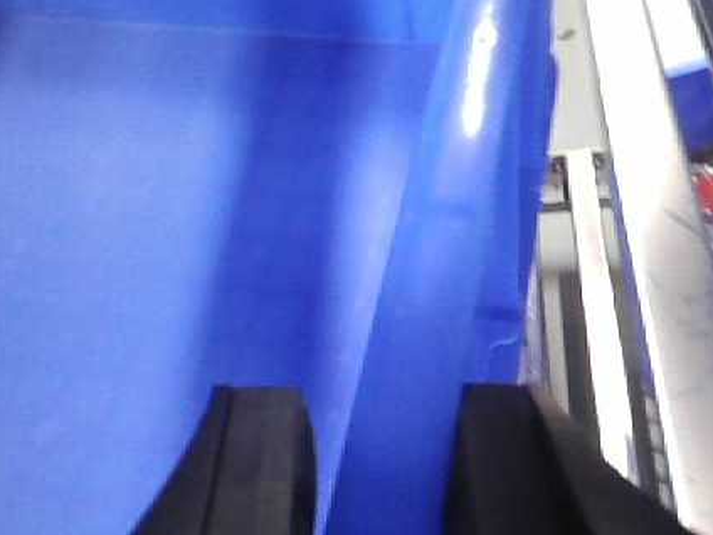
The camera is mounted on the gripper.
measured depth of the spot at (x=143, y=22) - 39.7 cm.
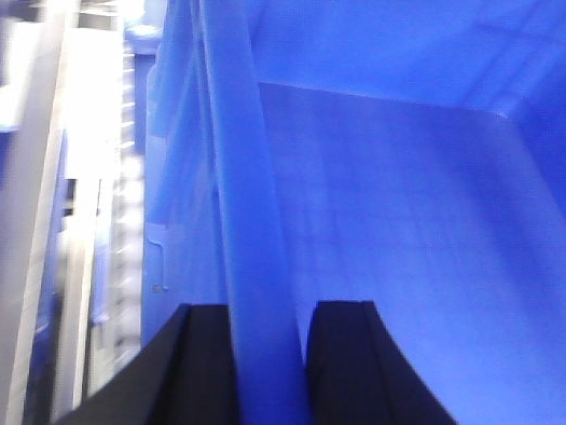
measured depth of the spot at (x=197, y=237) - 18.4 cm.
